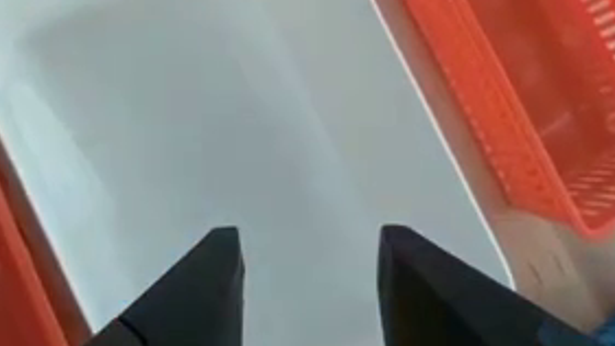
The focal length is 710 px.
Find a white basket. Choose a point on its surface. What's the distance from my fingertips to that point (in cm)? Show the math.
Where the fingertips would meet: at (316, 258), depth ~ 10.9 cm
White basket: at (184, 68), depth ~ 32.0 cm
Forward = object depth - fingertip depth = 32.0 - 10.9 = 21.1 cm
Right of the fingertips ~ -3.9 cm
Down from the fingertips ~ -4.9 cm
Distance = sqrt(forward**2 + right**2 + down**2) = sqrt(21.1**2 + (-3.9)**2 + (-4.9)**2) = 22.0 cm
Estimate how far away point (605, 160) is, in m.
0.352
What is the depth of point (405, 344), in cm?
9.1
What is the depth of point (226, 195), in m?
0.314
